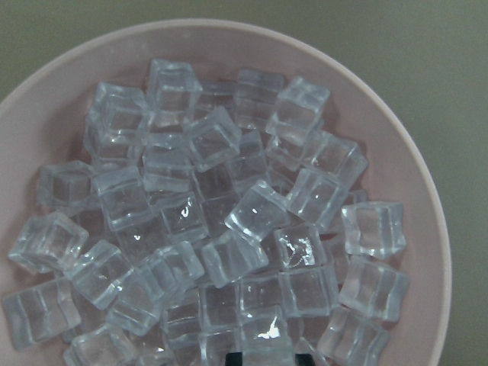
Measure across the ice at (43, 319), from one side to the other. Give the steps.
Physical size ≈ 2.4 cm
Opposite edges: (32, 288), (50, 339)
Size in the image = √((50 − 32)² + (339 − 288)²) = 54 px
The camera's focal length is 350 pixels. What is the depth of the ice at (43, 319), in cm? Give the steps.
Distance = focal length × physical size ÷ size in the image = 350 × 2.4 ÷ 54 = 15.6 cm
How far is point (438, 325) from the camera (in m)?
0.15
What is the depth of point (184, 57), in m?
0.17
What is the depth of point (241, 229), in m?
0.17
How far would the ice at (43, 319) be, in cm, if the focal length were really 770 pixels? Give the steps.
Distance = focal length × physical size ÷ size in the image = 770 × 2.4 ÷ 54 = 34.2 cm
